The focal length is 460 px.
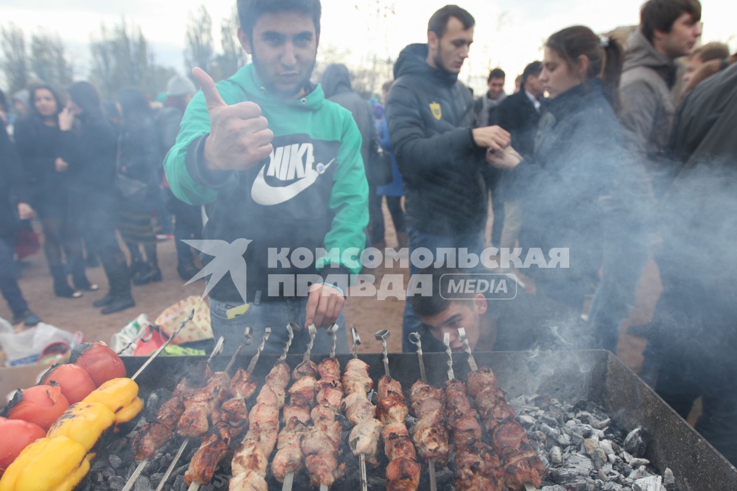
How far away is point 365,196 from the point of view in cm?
293

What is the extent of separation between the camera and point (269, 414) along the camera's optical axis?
2144 millimetres

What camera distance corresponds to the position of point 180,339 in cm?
435

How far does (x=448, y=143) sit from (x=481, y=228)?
1.01m

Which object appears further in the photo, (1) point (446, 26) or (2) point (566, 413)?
(1) point (446, 26)

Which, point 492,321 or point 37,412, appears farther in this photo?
point 492,321

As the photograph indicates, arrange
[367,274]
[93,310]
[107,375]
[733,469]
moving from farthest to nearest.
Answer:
1. [367,274]
2. [93,310]
3. [107,375]
4. [733,469]

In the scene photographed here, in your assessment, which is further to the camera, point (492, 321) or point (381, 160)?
point (381, 160)

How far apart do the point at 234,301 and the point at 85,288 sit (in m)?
5.32

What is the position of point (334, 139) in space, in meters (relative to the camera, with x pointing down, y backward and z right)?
(-0.64, -2.85, -0.21)

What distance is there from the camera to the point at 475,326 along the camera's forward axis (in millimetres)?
3009

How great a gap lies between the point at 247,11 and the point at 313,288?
1.49 meters

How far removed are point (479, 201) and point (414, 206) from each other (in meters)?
0.56

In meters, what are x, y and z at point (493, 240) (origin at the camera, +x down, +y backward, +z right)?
(-0.06, -6.40, 1.73)

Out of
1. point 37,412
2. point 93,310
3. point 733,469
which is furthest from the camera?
point 93,310

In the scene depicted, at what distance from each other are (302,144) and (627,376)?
7.13 feet

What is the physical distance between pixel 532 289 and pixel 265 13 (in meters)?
5.05

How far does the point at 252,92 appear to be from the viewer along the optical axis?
2.65m

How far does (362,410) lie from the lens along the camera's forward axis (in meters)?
2.14

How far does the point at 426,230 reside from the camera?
158 inches

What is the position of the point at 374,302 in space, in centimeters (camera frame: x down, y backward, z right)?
(81, -652, 9)

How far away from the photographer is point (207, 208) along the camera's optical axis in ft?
11.9

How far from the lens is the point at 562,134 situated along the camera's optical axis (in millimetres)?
3609
